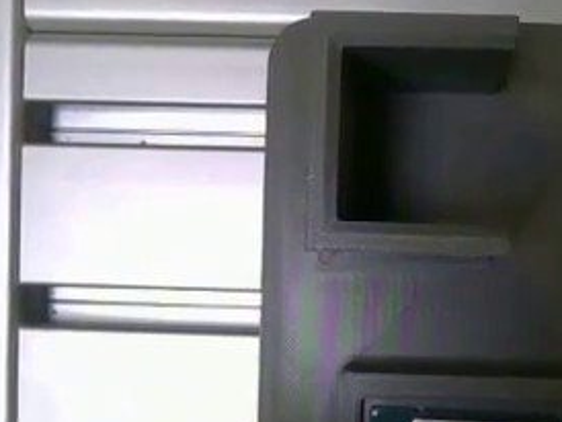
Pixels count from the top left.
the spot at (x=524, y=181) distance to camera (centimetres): 16
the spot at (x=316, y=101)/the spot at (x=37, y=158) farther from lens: spot at (x=37, y=158)
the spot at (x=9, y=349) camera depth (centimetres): 19
